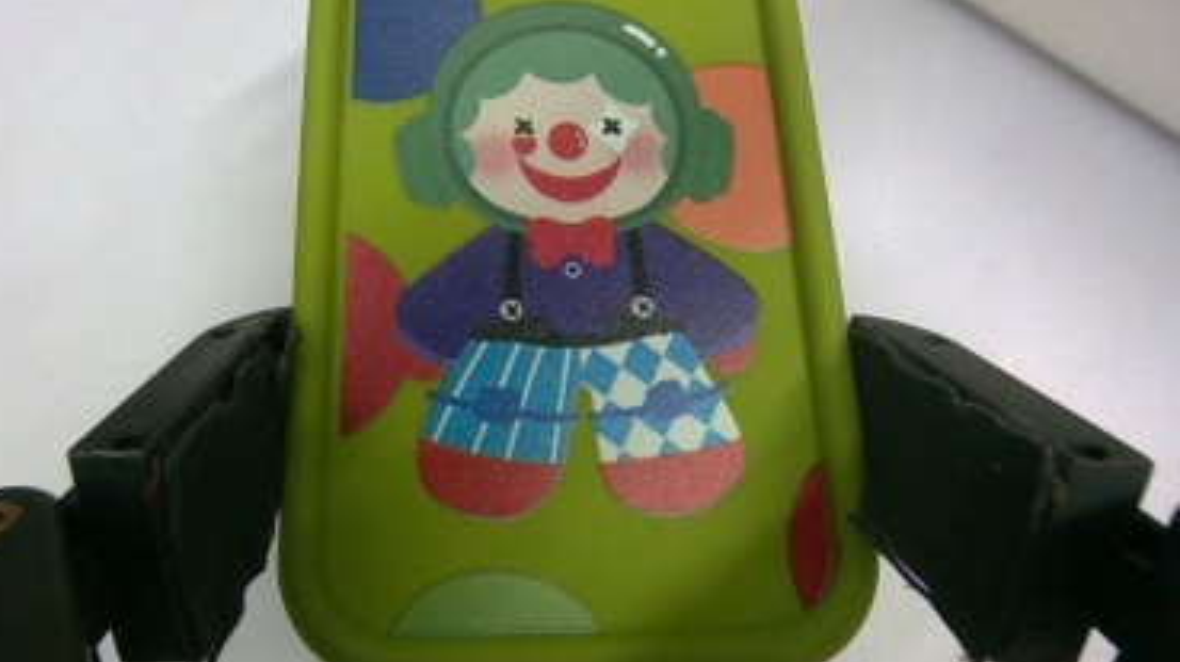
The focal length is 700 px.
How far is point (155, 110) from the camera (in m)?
0.198
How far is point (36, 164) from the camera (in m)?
0.195
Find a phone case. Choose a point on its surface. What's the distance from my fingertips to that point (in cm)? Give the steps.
Where the fingertips would meet: at (561, 376), depth ≈ 11.4 cm
Phone case: at (574, 468), depth ≈ 8.3 cm
Ahead = object depth - fingertip depth = 8.3 - 11.4 = -3.1 cm
Right of the fingertips ≈ -0.1 cm
Down from the fingertips ≈ 0.9 cm
Distance = √(ahead² + right² + down²) = √((-3.1)² + (-0.1)² + 0.9²) = 3.2 cm
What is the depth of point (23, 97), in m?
0.204
